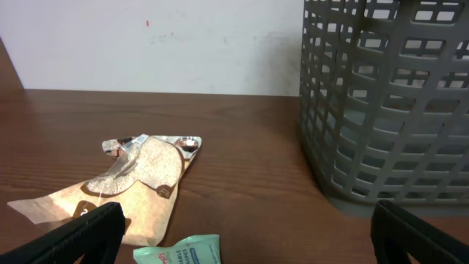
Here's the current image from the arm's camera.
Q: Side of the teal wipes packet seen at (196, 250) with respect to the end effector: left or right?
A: Left!
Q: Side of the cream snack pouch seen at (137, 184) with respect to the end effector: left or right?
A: Left!
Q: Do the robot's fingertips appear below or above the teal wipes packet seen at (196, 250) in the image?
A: In the image, the robot's fingertips are above the teal wipes packet seen at (196, 250).
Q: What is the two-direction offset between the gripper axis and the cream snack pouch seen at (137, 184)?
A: The in-plane displacement from the gripper axis to the cream snack pouch seen at (137, 184) amounts to 5.1 in left and 4.9 in down.
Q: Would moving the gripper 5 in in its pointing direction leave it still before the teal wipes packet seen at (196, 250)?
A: No
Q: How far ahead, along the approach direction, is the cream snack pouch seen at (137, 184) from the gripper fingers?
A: The cream snack pouch seen at (137, 184) is 7.0 in ahead.
